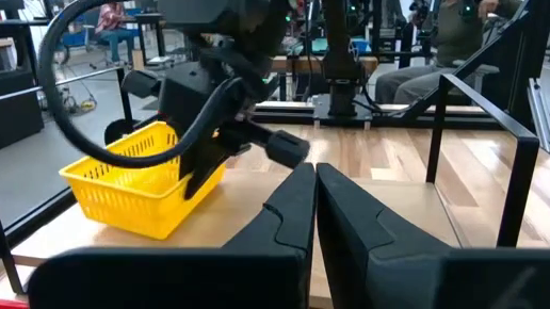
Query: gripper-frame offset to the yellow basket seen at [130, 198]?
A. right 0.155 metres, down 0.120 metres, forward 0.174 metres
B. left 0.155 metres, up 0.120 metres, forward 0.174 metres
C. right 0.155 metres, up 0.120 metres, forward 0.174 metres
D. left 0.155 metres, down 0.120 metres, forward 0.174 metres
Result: D
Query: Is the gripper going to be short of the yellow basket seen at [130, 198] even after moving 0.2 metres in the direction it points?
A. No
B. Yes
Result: A
